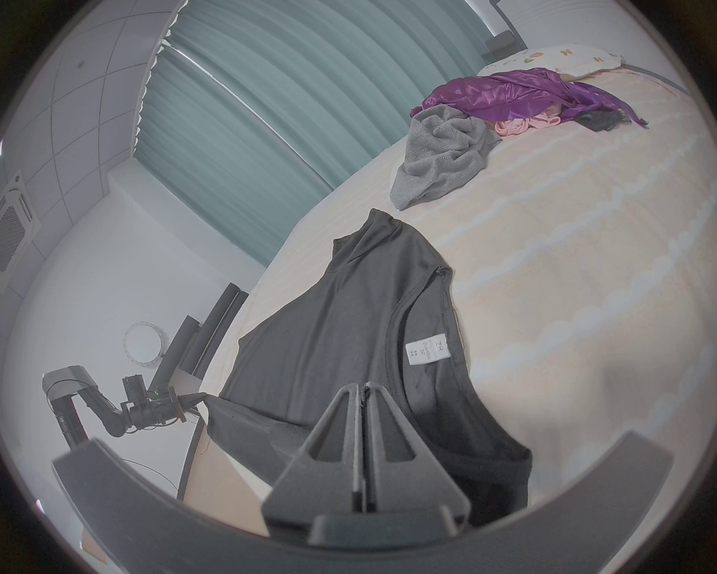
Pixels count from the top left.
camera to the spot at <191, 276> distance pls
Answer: Roughly 188.6 cm from the viewpoint.
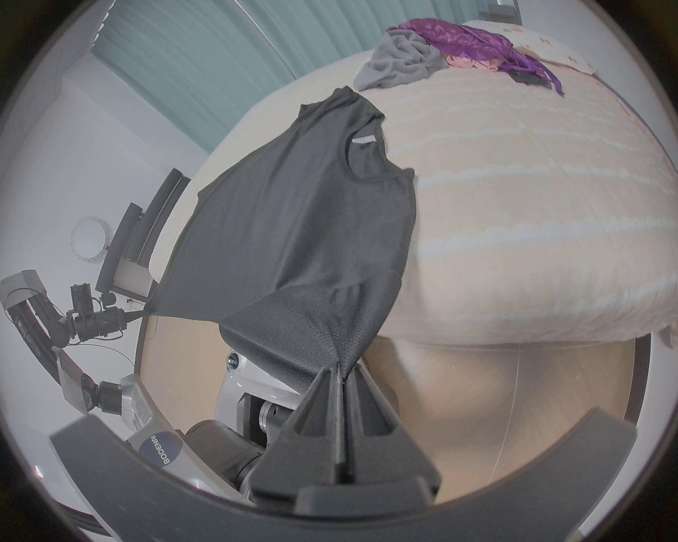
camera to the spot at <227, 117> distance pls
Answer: Roughly 145.8 cm from the viewpoint.
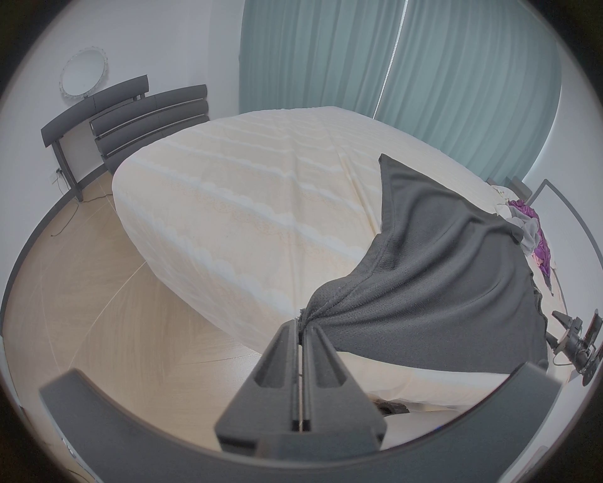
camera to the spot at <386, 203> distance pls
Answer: Roughly 21.4 cm from the viewpoint.
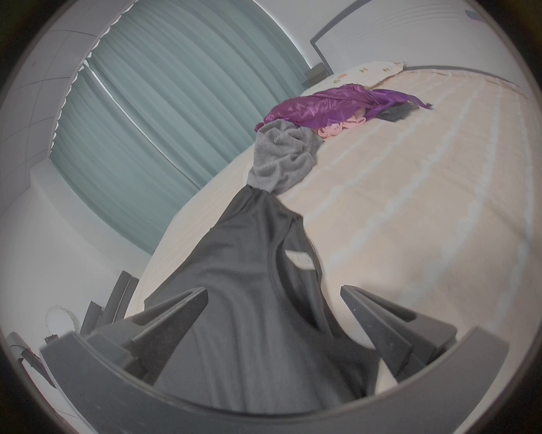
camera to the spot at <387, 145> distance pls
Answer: Roughly 19.4 cm from the viewpoint.
